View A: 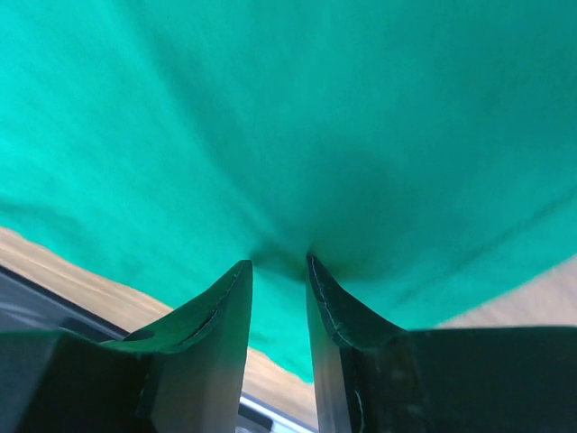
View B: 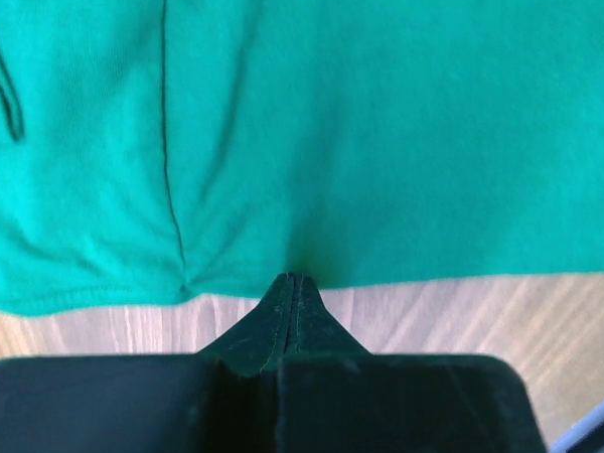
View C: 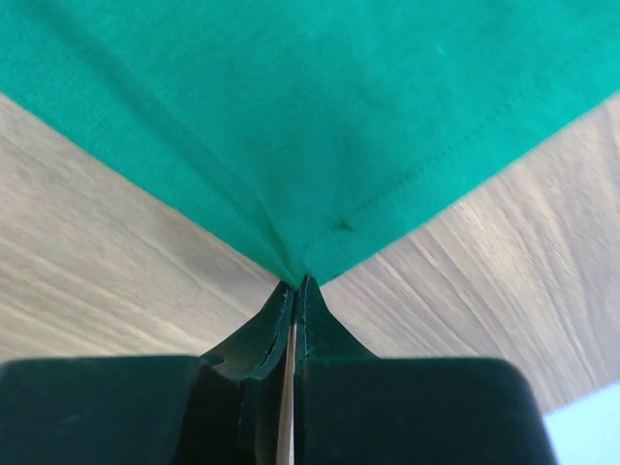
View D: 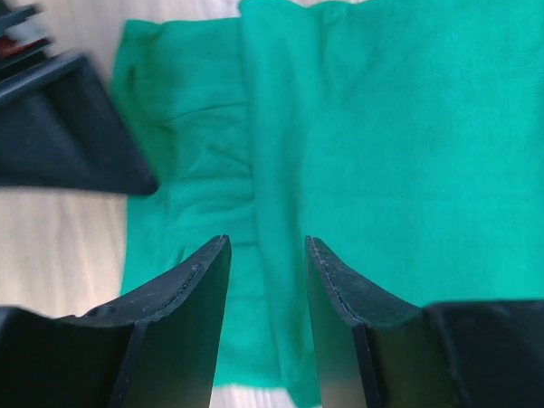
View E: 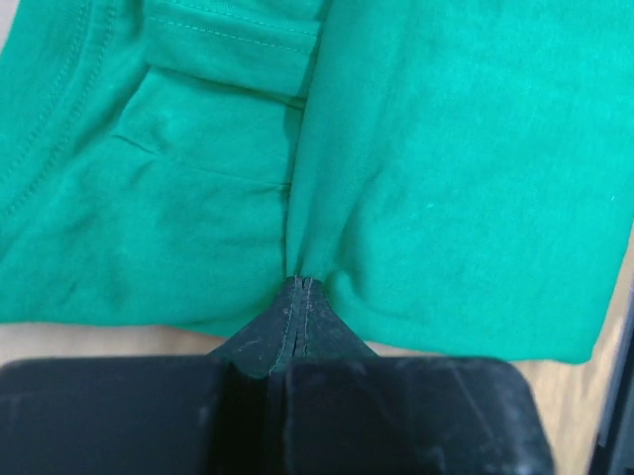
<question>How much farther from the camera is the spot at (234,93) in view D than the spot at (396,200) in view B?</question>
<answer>8 centimeters</answer>
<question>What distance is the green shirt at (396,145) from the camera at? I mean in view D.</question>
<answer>Approx. 20 centimeters</answer>
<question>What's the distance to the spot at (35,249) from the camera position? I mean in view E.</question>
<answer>Approx. 13 centimeters</answer>
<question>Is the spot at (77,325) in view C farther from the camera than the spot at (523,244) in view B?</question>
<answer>Yes</answer>
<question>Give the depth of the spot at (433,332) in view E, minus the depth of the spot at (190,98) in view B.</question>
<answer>5 centimeters</answer>
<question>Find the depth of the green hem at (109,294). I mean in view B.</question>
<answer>Approx. 18 centimeters</answer>
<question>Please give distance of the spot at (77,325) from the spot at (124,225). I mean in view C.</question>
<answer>Approx. 6 centimeters</answer>
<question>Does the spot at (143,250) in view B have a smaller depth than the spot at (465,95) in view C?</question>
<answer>No</answer>
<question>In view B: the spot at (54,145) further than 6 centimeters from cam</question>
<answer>Yes</answer>
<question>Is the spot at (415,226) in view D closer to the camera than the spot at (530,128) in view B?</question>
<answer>No</answer>
